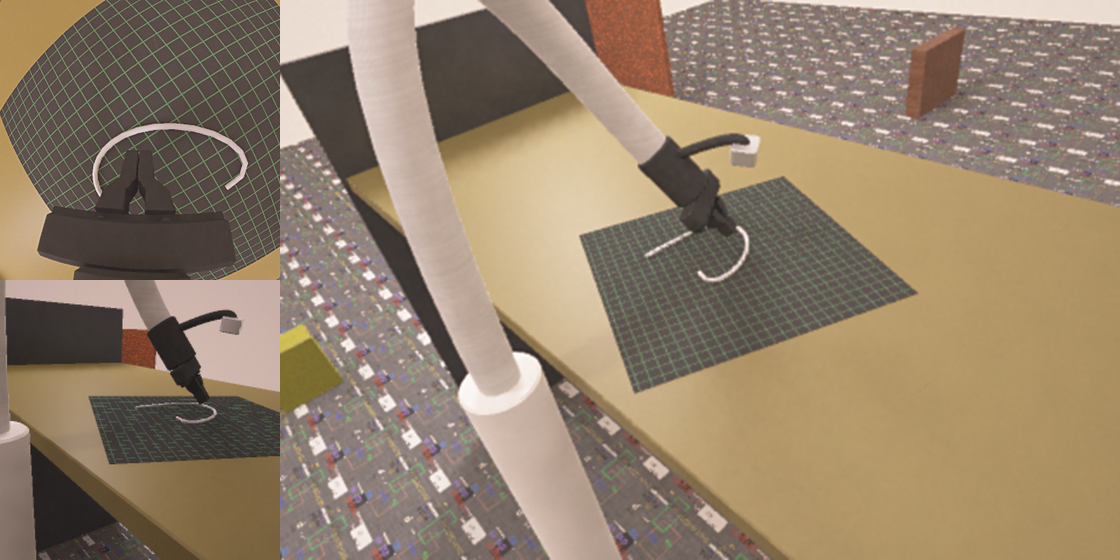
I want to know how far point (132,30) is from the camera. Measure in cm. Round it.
13 cm

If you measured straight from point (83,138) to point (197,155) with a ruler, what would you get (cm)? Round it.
11 cm

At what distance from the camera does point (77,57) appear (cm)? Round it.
15 cm

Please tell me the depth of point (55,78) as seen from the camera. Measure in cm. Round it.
15 cm

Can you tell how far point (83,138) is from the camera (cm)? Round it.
16 cm

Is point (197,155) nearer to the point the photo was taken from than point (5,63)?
yes

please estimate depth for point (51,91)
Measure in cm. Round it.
16 cm

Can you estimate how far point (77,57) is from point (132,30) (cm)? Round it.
6 cm

